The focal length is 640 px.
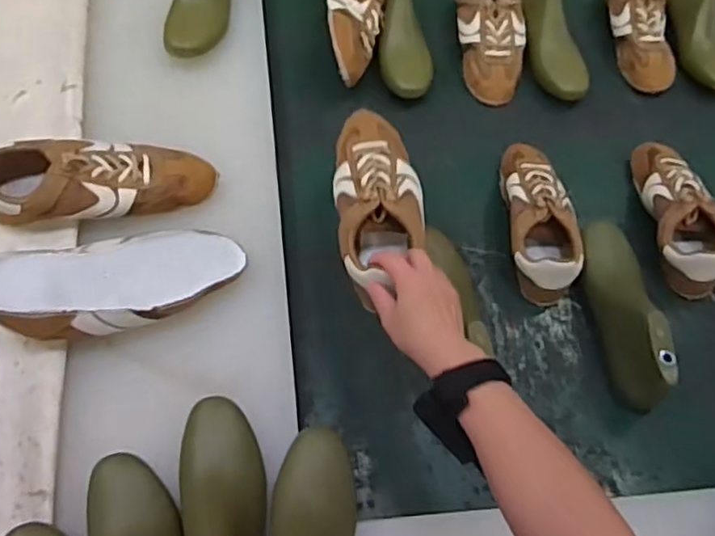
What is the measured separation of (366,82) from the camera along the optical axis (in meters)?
0.93

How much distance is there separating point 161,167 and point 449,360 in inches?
16.02

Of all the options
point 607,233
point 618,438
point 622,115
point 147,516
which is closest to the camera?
point 147,516

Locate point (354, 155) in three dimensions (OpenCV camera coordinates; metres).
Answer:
(-0.004, -0.119, 0.681)

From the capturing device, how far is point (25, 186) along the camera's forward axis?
724 mm

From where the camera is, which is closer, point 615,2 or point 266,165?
point 266,165

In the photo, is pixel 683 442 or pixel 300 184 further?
pixel 300 184

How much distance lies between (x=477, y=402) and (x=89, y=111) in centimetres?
60.3

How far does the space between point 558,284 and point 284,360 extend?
327mm

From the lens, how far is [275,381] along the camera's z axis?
25.89 inches

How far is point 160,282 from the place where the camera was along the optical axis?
64.7 cm

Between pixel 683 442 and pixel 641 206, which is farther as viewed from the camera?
pixel 641 206

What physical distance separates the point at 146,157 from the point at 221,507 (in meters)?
0.40

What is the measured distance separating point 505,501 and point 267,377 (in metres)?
0.28

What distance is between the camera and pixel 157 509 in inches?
21.92

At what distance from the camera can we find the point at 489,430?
19.06 inches

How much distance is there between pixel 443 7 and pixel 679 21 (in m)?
0.36

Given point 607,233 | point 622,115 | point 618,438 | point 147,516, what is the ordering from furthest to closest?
point 622,115, point 607,233, point 618,438, point 147,516

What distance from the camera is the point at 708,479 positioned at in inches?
27.60

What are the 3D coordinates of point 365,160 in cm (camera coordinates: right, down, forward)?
(0.8, -11.3, 67.6)

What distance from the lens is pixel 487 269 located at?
803 mm

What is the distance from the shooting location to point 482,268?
0.81m

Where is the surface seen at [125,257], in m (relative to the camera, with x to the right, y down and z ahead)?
(-0.238, -0.011, 0.641)
